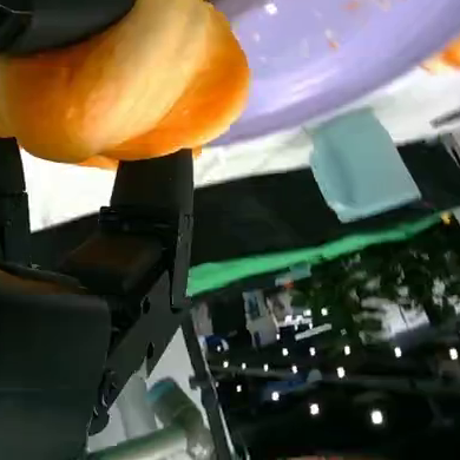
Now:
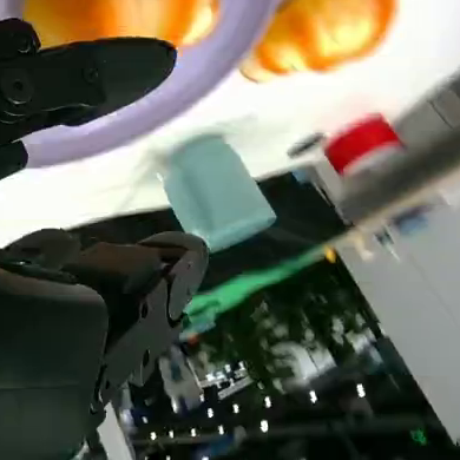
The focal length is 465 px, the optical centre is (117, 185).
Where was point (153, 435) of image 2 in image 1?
[226, 364]
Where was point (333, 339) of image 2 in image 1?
[431, 299]
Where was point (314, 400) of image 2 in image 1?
[398, 355]
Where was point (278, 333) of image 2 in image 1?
[369, 286]
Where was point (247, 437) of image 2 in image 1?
[321, 380]
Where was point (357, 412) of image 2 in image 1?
[447, 374]
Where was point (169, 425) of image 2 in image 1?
[242, 357]
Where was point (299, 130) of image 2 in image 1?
[450, 103]
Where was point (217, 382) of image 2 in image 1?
[295, 324]
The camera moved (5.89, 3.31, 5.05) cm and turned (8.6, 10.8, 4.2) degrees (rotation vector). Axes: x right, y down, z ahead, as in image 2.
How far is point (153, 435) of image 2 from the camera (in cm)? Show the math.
Match in image 1: (226, 364)
Lens distortion: small
With the camera's turn undone = (226, 364) rotated by (-8.6, -10.8, -4.2) degrees = (157, 437)
Parallax in x = 157 − 153 = 4 px, too small to triangulate
Estimated depth ≈ 417.6 cm
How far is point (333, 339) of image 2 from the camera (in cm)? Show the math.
Match in image 1: (431, 299)
Lens distortion: too large to triangulate
Estimated depth ≈ 368.3 cm
